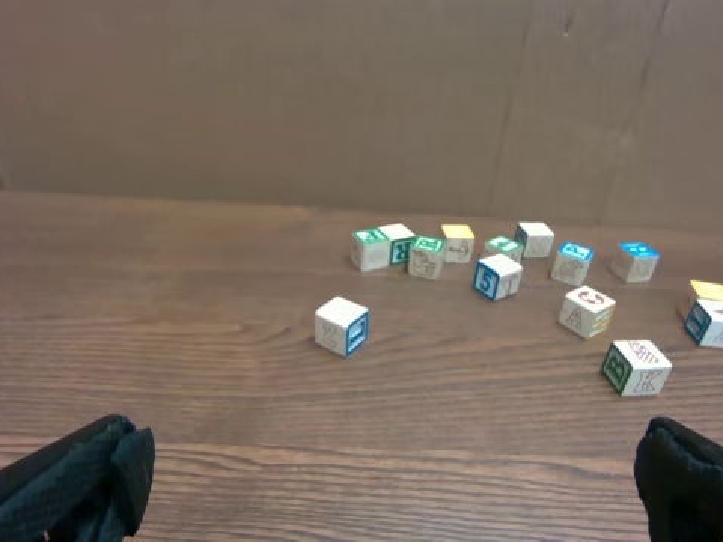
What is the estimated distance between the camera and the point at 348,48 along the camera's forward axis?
54.0 centimetres

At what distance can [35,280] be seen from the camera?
44.6 centimetres

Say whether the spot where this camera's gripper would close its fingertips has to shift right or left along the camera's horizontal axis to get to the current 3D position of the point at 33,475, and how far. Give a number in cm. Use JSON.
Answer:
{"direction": "left", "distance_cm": 5.1}

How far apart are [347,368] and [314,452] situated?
3.14 inches

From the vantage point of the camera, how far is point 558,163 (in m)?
0.591

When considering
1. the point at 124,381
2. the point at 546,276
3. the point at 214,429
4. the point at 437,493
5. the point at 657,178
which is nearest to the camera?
the point at 437,493

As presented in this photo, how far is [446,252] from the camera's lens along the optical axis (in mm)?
504

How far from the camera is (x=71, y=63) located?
56.4cm

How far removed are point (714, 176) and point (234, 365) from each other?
2.002ft

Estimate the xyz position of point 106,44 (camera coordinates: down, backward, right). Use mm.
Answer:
(-254, -552, -285)

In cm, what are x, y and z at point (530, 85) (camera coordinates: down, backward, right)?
(-21.1, -54.8, 19.3)

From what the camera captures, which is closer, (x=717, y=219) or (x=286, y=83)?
(x=286, y=83)

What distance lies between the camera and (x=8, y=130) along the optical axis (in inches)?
23.90

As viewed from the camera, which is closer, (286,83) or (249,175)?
(286,83)

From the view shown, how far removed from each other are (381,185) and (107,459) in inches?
21.75

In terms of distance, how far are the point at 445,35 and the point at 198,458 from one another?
18.70 inches

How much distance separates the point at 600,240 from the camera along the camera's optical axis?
0.582 meters

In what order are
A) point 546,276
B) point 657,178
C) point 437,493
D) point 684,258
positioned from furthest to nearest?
1. point 657,178
2. point 684,258
3. point 546,276
4. point 437,493

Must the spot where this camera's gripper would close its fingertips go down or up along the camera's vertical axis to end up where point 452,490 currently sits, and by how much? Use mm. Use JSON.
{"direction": "down", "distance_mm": 92}

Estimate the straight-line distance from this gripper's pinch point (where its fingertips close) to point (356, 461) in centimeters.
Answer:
21.3

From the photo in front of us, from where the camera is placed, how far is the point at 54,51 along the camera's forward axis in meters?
0.559

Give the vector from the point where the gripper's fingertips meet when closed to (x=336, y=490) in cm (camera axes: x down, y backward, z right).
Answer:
(8.9, -17.9, -1.6)

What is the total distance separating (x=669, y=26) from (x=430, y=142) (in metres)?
0.282

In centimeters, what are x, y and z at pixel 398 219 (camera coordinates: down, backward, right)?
(-6.4, -60.4, 4.6)

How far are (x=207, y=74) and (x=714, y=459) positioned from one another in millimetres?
598

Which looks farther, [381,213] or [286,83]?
[381,213]

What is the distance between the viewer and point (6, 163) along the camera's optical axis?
62.9cm
